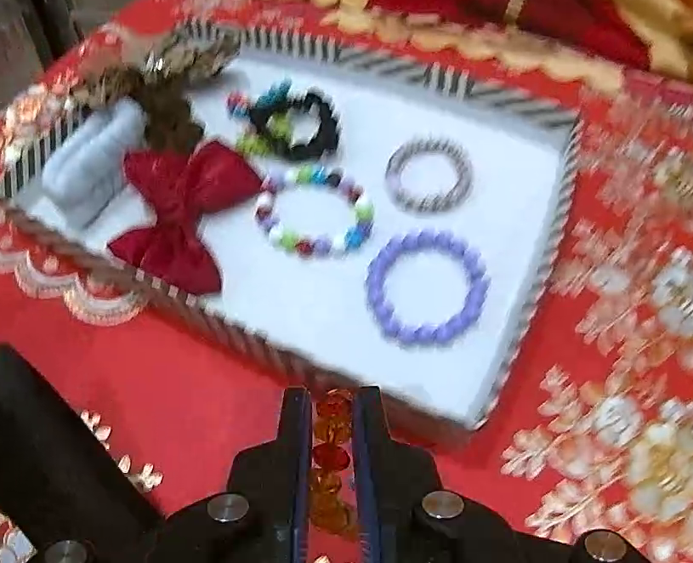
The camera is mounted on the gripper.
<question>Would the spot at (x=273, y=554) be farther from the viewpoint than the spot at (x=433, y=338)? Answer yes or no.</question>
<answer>no</answer>
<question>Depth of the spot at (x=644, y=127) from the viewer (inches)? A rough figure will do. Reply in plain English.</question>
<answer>The picture puts the spot at (x=644, y=127) at a depth of 14 inches.</answer>
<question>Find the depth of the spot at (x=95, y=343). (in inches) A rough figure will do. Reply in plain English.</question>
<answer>In camera coordinates, the spot at (x=95, y=343) has a depth of 10 inches.</answer>
